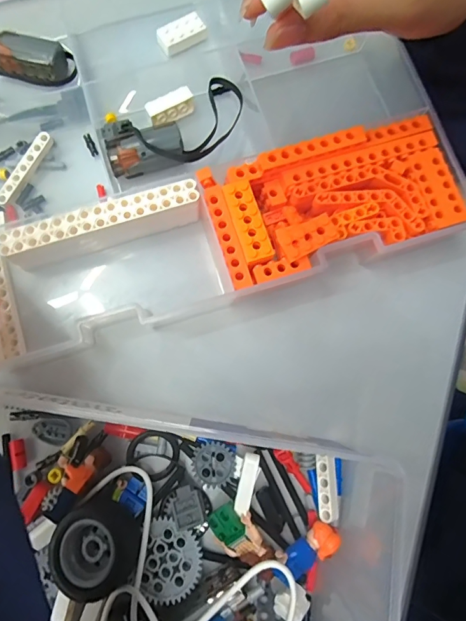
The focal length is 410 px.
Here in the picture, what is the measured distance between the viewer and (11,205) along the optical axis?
256 millimetres

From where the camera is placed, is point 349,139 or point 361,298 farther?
point 361,298

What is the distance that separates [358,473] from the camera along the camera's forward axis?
24.5 centimetres

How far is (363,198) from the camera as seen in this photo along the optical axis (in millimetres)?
249

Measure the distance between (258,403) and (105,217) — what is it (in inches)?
5.66

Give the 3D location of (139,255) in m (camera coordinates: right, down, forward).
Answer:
(-0.062, -0.037, 0.267)

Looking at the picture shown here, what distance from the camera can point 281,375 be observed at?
257mm

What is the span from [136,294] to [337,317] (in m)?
0.129

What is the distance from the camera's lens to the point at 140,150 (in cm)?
25.0

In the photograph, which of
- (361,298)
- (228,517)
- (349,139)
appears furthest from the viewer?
(361,298)

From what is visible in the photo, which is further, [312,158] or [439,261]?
[439,261]

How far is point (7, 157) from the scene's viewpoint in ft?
0.859

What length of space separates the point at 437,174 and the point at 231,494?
22.5 centimetres

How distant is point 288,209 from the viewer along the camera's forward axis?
0.826 feet

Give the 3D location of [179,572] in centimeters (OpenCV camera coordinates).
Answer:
(-2.8, 13.6, 21.8)

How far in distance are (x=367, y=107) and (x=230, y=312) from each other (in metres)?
0.183

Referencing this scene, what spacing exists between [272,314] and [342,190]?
8.6 centimetres

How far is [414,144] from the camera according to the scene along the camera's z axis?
25.6 centimetres

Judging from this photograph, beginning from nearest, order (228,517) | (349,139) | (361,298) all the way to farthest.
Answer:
(228,517)
(349,139)
(361,298)

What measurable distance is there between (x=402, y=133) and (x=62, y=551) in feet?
0.991

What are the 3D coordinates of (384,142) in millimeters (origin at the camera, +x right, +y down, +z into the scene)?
(92, -103, 255)

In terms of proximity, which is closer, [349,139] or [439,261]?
[349,139]

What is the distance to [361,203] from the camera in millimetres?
248
